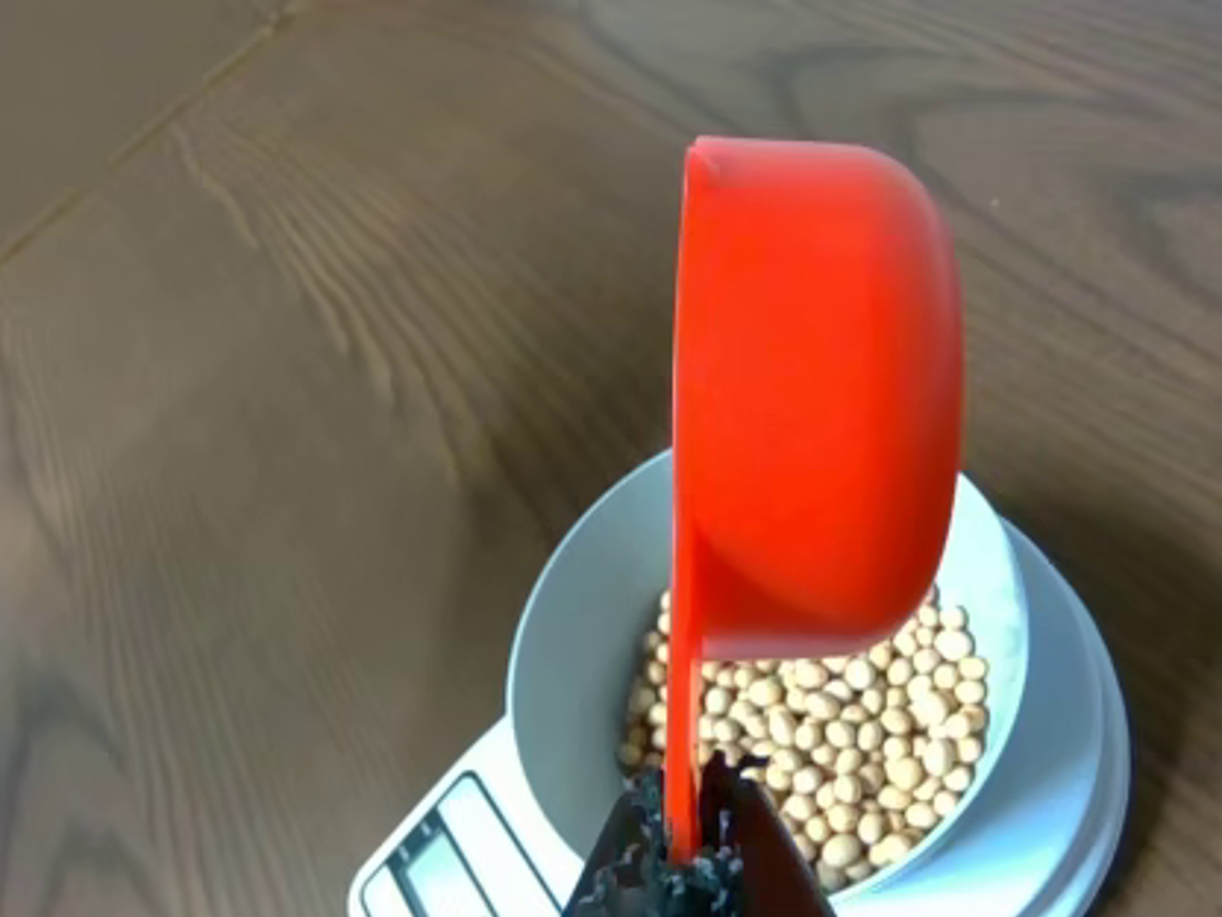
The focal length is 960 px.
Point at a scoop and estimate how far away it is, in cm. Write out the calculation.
Position in the image: (821, 342)
Endpoints: (674, 498), (950, 505)
Span in the image = √((950 − 674)² + (505 − 498)²) = 276 px
True span ≈ 2.7 cm
Depth = focal length × true span ÷ span in the image = 960 × 2.7 ÷ 276 = 9.4 cm
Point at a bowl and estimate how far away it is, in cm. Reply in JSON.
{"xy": [591, 612], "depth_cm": 25.1}
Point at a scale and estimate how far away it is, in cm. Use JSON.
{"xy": [468, 880], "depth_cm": 28.3}
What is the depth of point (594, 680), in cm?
24.9
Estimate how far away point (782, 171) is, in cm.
9.7
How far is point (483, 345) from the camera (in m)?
0.446
